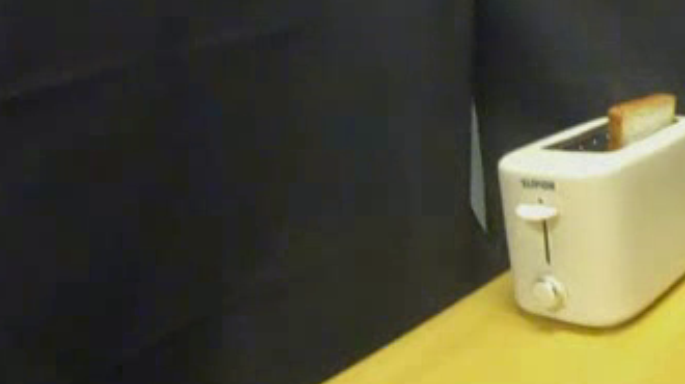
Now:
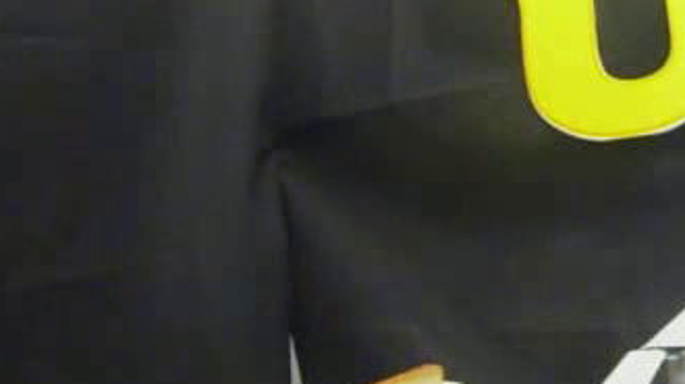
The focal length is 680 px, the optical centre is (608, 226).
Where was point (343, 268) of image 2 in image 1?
[539, 27]
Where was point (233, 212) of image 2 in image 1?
out of view
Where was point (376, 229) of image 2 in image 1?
out of view
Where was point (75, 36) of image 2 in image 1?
out of view
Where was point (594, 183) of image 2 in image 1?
out of view
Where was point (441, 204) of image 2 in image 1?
out of view
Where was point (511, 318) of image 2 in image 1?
out of view
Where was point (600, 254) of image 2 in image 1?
out of view
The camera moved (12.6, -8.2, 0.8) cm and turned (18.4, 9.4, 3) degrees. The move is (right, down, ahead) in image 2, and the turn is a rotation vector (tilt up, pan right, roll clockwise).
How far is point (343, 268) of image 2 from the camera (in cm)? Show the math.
In image 1: (539, 27)
Lens distortion: too large to triangulate
Depth ≈ 95.5 cm
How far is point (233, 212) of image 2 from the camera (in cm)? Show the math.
In image 1: out of view, so can't triangulate
Depth ≈ 89.0 cm
